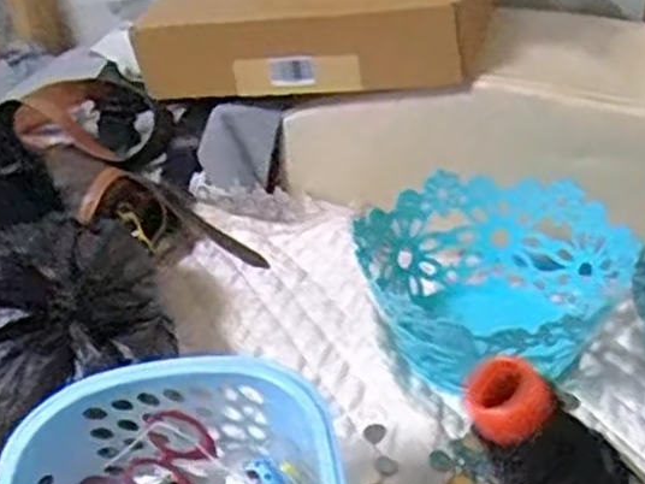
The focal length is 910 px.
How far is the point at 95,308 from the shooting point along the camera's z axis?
732 mm

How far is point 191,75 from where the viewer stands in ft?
3.257

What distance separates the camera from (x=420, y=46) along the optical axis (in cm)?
89.5

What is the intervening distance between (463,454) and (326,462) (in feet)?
0.719

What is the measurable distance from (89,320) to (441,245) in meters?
0.336

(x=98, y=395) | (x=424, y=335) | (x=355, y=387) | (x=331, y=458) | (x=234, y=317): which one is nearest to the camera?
(x=331, y=458)

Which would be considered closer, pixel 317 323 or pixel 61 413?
pixel 61 413

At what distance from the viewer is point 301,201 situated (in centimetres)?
105.7

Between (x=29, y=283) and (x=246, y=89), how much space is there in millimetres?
369

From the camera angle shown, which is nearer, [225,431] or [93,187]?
[225,431]

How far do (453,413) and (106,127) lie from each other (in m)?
0.557

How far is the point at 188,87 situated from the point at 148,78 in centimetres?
4.3

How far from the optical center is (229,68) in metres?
0.977

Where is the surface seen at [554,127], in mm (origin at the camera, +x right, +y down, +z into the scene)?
(237, -117, 923)

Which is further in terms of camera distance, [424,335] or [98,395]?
[424,335]

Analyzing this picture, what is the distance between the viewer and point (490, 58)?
0.956 m

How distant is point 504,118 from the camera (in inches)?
36.82

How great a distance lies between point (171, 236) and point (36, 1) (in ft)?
1.784

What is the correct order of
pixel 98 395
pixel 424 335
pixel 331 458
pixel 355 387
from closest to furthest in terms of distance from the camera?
pixel 331 458 → pixel 98 395 → pixel 424 335 → pixel 355 387

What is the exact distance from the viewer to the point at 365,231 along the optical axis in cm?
79.5

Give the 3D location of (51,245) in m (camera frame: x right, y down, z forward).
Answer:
(-0.226, 0.003, 0.761)

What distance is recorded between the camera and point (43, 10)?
135.3cm

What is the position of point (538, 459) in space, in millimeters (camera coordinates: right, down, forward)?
(63, 63, 261)
